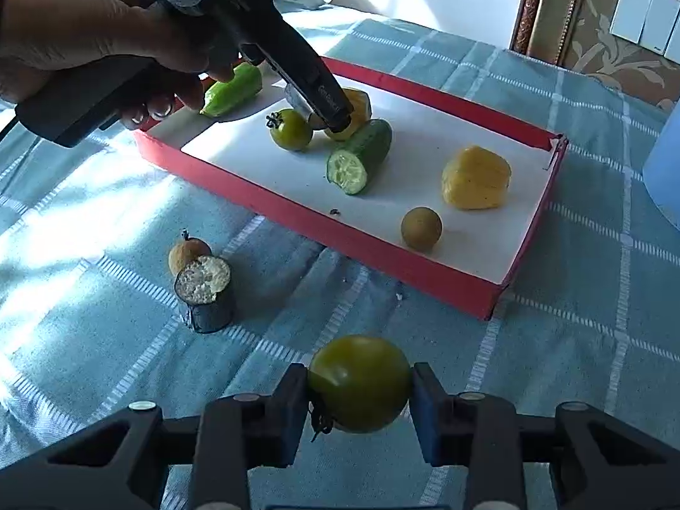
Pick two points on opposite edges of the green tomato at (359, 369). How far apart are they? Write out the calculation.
Real span ≈ 2.9 cm
Endpoints: (359, 334), (359, 433)
Span in pixels = 433 − 334 = 99 px
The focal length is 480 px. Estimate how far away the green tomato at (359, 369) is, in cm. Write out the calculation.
Distance from the camera = focal length × real span / span in pixels = 480 × 2.9 / 99 = 14.1 cm
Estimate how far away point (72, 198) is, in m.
0.34
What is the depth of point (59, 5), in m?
0.16
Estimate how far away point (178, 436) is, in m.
0.09
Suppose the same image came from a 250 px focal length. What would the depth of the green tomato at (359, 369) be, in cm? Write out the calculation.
Distance from the camera = focal length × real span / span in pixels = 250 × 2.9 / 99 = 7.3 cm
